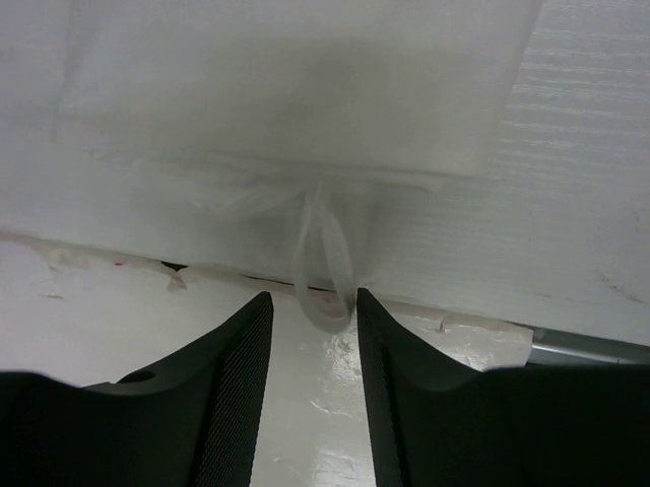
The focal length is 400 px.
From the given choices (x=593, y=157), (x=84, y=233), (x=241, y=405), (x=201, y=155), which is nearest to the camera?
(x=241, y=405)

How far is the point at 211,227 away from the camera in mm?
155

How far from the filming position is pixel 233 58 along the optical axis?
123 millimetres

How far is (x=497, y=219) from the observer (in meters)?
0.135

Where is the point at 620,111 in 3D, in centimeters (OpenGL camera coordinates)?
(8.4, 3.9, -11.3)

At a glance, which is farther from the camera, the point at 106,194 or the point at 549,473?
the point at 106,194

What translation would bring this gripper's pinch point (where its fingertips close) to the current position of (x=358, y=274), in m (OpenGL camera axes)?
(0.017, 0.009, -0.006)

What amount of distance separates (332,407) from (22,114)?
17.4 cm

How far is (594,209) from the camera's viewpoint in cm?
12.8

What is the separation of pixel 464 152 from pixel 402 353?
0.071m

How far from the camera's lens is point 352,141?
130 millimetres

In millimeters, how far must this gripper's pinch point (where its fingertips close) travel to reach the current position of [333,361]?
40

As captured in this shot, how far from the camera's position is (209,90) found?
129 mm

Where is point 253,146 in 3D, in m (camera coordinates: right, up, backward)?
(-0.025, 0.034, -0.136)

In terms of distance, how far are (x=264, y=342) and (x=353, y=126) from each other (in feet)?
0.245

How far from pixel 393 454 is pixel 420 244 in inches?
3.53

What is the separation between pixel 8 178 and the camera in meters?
0.160

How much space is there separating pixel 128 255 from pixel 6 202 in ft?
0.183

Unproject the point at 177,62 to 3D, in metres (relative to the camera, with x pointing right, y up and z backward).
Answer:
(-0.048, 0.059, -0.127)

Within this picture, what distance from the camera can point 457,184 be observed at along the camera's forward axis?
0.431 ft

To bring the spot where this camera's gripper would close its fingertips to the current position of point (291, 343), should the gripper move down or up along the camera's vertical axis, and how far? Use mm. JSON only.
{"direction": "down", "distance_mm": 22}

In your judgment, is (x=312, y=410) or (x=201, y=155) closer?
(x=201, y=155)

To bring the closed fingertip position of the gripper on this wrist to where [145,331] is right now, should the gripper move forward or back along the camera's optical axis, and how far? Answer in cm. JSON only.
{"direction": "forward", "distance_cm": 3.5}

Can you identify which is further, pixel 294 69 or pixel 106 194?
pixel 106 194

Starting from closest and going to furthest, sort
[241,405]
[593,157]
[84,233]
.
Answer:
[241,405] < [593,157] < [84,233]

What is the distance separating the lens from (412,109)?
0.122m

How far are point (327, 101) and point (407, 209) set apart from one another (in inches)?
1.77
